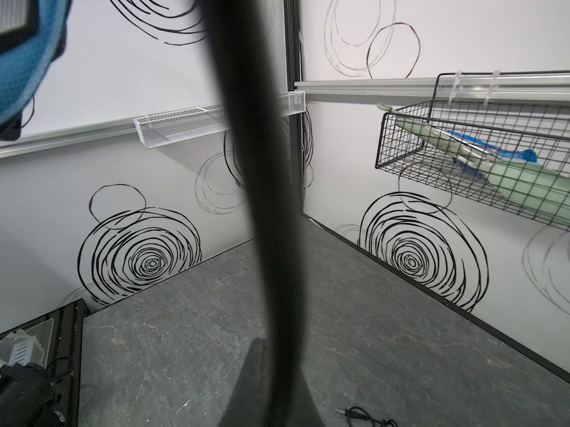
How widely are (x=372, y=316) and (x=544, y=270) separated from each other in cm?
30.1

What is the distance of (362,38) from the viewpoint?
566mm

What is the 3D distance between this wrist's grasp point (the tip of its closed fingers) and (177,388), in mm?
455

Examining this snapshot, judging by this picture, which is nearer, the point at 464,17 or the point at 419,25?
the point at 464,17

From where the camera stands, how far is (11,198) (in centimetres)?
45.9

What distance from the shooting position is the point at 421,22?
468 millimetres

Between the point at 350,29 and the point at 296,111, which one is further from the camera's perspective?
the point at 296,111

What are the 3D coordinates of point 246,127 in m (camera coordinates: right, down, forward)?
(-0.014, -0.028, 0.082)

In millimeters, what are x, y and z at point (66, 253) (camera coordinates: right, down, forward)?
(-537, 91, 549)

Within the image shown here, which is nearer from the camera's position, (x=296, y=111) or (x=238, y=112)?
(x=238, y=112)

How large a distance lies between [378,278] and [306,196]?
16.13 inches

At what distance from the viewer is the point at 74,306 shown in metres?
0.580

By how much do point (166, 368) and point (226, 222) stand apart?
428 mm

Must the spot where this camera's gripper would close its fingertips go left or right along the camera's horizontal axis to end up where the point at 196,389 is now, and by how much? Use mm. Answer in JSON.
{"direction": "left", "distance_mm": 154}

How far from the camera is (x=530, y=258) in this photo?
46.0 cm

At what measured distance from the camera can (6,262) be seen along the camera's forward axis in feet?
1.598

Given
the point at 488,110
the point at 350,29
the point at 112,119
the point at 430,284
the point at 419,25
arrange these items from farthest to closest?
the point at 430,284 > the point at 350,29 > the point at 112,119 > the point at 419,25 > the point at 488,110

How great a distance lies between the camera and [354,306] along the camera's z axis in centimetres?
56.0

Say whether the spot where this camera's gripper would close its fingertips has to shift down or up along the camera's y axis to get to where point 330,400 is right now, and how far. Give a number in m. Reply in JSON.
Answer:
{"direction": "down", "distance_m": 0.245}

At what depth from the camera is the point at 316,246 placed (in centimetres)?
75.0

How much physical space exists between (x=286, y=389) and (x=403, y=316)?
1.835ft

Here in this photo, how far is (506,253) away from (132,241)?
33.81 inches

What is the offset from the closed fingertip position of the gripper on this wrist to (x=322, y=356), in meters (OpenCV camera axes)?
(0.079, 0.209, 0.375)

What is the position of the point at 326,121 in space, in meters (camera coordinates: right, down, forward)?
(0.124, -0.265, 0.745)

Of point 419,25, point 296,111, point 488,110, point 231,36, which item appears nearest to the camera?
point 231,36

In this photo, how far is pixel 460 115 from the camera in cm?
43.9

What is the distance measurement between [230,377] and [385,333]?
319 mm
